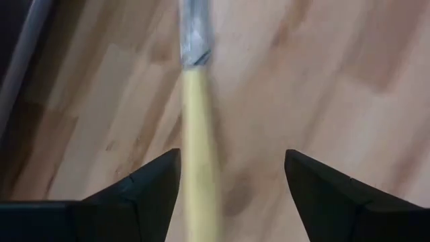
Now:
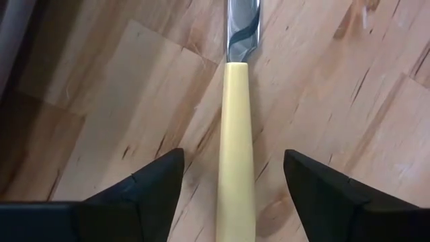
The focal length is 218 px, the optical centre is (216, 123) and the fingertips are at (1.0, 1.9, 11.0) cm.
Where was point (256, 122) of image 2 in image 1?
[215, 116]
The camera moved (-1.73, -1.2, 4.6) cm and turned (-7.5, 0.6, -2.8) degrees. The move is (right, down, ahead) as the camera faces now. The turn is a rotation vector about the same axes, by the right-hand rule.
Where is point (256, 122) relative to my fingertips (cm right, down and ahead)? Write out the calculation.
In image 1: (215, 116)
Lens distortion: small
Without the rotation = (215, 116) rotated by (7.5, -0.6, 2.8) degrees = (214, 87)
Disparity in x = 214 - 256 = -42 px
Pixels from centre = 214 - 216 = -2 px
Depth = (focal length * move right - pixels from centre * move ahead) / disparity = (218 * (-1.73) - (-2) * 4.6) / (-42) = (-377.14 - (-9.2)) / (-42) = -367.94 / (-42) = 8.8 cm
Right of the camera = (x - centre x) * depth / focal length = (256 - 216) * 8.8 / 218 = 1.6 cm
Down from the camera = (y - centre y) * depth / focal length = (122 - 123) * 8.8 / 218 = 0.0 cm
Offset = (right, down, depth) - fingertips = (1.6, 0.0, 8.8) - (1.0, 1.9, 11.0) = (0.6, -1.9, -2.2) cm
Between the fingers? no
